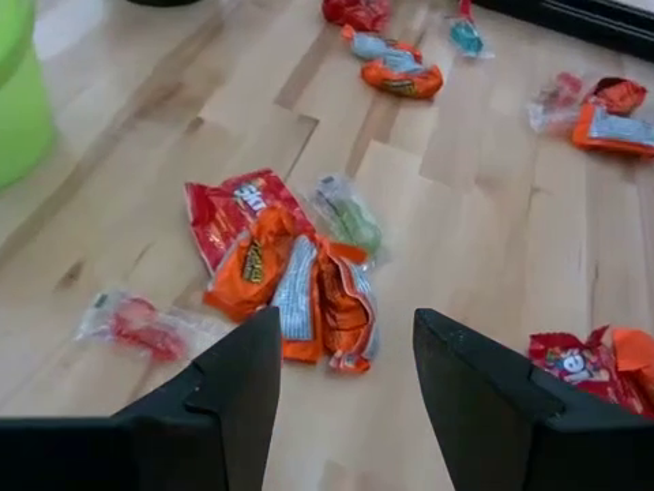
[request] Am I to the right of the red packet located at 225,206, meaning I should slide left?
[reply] yep
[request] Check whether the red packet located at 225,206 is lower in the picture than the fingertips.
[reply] nope
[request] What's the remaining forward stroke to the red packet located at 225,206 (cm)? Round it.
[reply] about 18 centimeters
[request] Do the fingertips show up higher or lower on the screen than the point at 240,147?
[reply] lower
